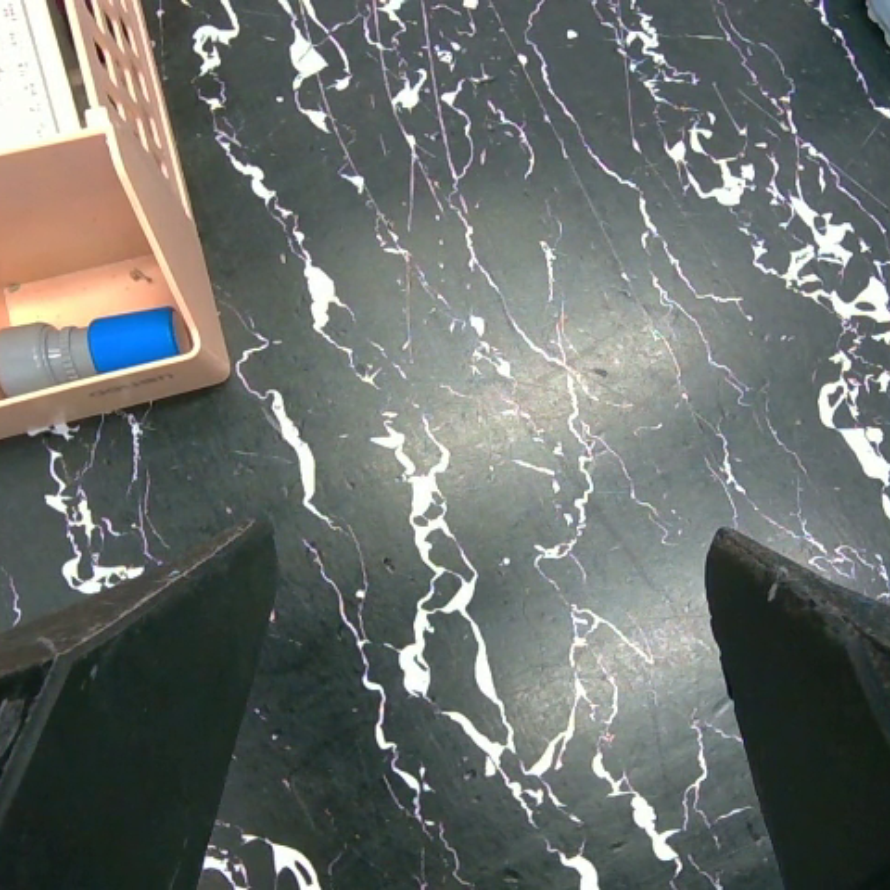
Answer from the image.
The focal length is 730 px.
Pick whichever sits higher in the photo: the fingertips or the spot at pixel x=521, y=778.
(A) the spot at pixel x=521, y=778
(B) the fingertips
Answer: B
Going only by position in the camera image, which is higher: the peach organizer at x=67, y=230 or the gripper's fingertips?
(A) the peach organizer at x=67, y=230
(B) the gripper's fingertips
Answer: A
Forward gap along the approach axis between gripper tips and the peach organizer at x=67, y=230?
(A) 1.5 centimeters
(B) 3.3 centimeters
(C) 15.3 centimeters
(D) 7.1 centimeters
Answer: C
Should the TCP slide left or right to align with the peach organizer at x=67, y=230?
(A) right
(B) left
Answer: B
